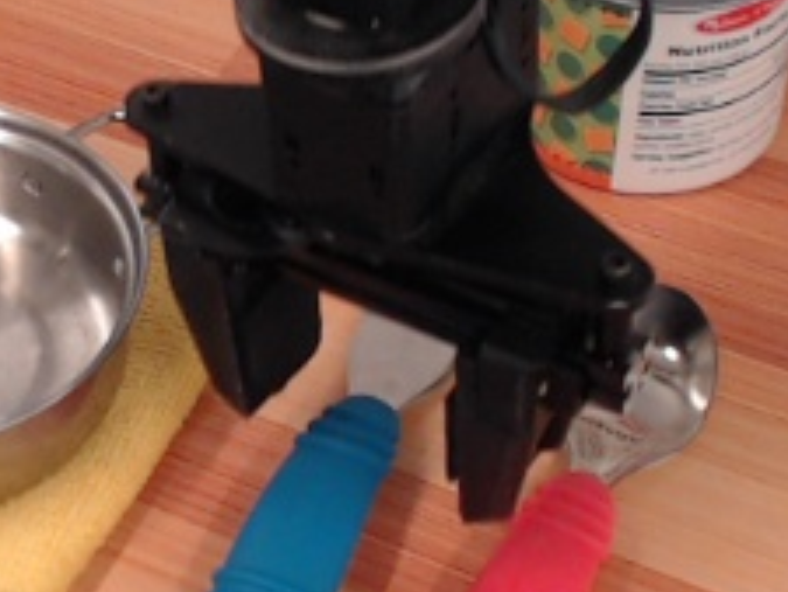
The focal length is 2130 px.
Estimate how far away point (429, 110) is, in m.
0.34
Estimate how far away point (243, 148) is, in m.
0.38
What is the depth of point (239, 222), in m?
0.39
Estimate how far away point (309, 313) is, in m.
0.43
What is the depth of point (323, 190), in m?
0.36
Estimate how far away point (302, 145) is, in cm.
35.5
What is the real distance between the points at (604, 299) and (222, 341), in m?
0.09
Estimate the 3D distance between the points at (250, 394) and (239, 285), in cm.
3.0
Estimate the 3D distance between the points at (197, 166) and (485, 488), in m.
0.08
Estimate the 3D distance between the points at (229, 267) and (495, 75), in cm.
6.3
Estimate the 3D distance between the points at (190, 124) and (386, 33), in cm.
6.7
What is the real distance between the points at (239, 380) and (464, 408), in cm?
5.5
